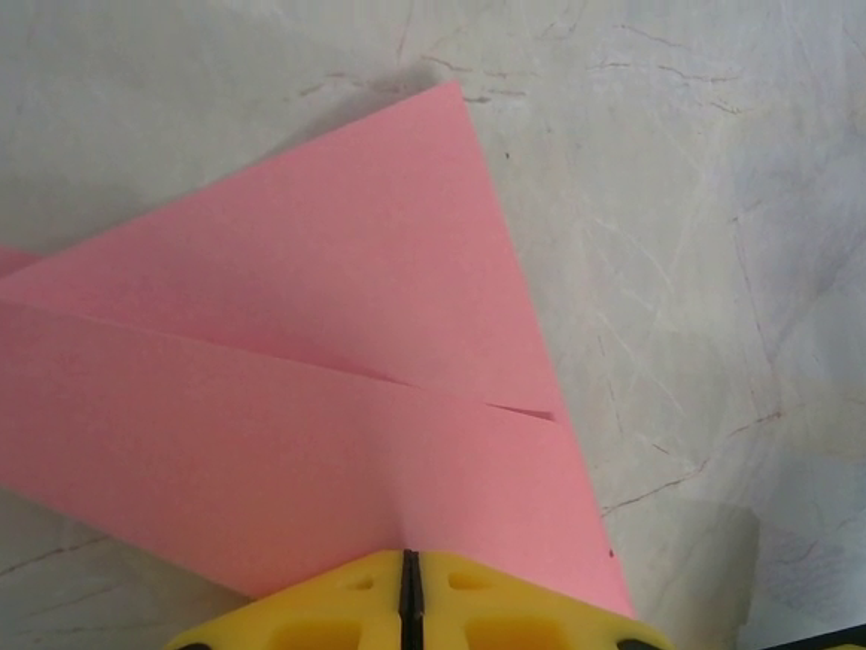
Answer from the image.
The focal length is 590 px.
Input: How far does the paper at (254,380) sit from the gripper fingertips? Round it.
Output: 4 centimetres
